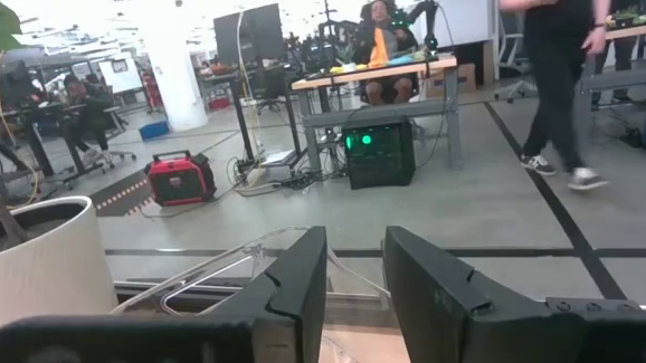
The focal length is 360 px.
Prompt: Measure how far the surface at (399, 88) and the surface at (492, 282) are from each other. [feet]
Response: 10.9

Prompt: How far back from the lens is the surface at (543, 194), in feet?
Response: 7.6

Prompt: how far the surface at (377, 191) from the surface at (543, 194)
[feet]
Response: 3.7

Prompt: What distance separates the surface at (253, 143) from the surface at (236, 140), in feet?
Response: 2.4

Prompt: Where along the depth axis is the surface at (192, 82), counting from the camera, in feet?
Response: 16.6

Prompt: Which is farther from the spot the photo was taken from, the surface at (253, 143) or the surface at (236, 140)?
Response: surface at (236, 140)

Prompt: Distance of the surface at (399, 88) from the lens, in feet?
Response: 10.6

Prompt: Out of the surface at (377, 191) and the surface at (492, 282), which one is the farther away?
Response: surface at (377, 191)

